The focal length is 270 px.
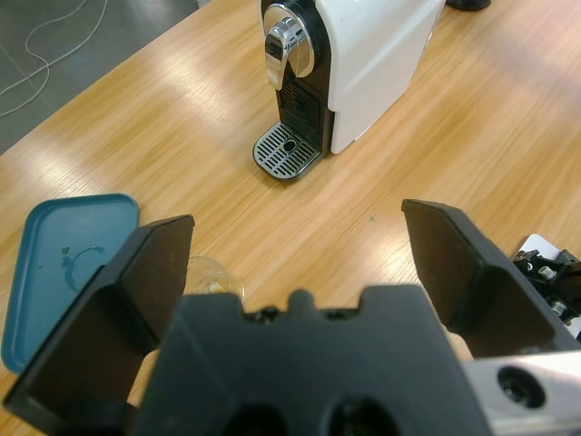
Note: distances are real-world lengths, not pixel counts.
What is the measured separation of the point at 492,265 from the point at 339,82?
0.260 meters

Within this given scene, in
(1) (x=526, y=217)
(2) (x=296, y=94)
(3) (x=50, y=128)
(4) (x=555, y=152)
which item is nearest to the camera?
(2) (x=296, y=94)

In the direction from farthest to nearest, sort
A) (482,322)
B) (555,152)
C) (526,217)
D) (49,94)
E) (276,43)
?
(49,94) > (555,152) > (526,217) > (276,43) > (482,322)

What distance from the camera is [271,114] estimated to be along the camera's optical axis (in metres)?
0.439

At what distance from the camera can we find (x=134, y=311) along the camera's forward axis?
0.077 meters

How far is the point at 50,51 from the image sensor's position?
4.974ft

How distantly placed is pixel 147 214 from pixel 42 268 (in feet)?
0.539

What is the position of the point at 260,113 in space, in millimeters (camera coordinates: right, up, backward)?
(-58, 200, -441)

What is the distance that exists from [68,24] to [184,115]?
198.9 cm

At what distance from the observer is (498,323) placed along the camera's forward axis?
0.071 m

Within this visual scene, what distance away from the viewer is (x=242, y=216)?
39.0 centimetres

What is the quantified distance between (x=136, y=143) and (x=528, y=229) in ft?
1.951

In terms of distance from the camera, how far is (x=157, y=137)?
434 millimetres

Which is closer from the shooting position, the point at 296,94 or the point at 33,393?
the point at 33,393

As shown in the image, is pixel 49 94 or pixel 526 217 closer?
pixel 526 217

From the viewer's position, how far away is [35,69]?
4.855 feet

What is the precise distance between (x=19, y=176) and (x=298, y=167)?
17.76 inches

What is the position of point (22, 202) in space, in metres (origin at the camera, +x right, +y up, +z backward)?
(-0.427, 0.052, -0.409)

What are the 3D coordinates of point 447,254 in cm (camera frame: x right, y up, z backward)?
(4.8, -0.6, -8.6)

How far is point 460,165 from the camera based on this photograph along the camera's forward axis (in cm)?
39.9

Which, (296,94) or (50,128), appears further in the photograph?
(50,128)

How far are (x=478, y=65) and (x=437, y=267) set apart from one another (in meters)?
0.537

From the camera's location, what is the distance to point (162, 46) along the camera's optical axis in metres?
0.492
